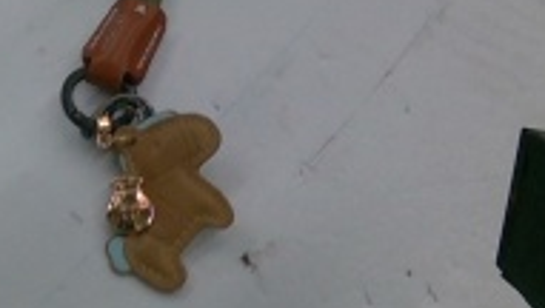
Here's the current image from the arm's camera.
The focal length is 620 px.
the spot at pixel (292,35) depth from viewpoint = 9.8 inches
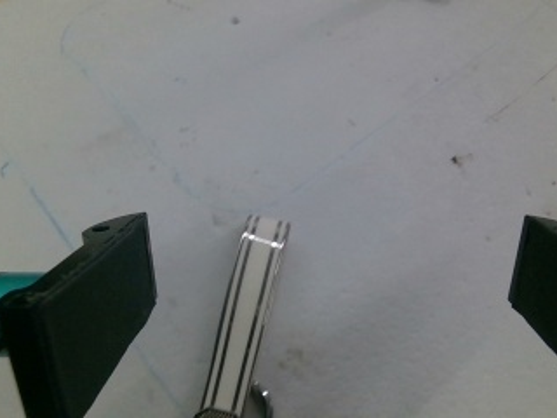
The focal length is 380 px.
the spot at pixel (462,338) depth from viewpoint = 5.9 inches
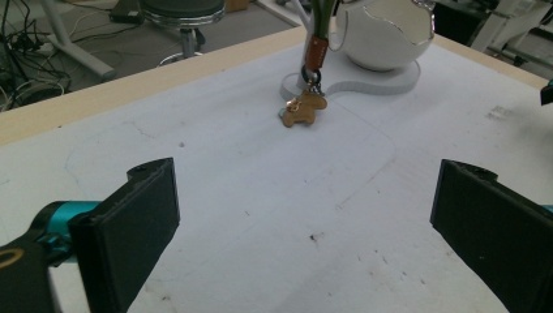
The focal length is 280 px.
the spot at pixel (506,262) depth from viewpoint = 2.7 inches
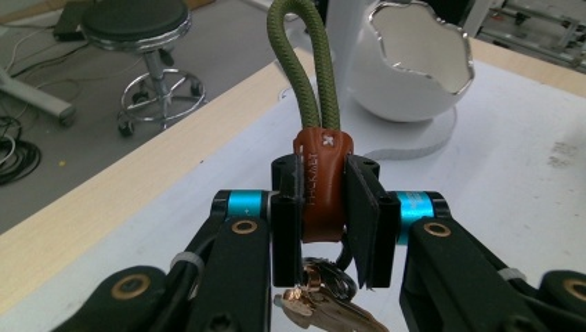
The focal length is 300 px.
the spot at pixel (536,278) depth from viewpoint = 9.3 inches
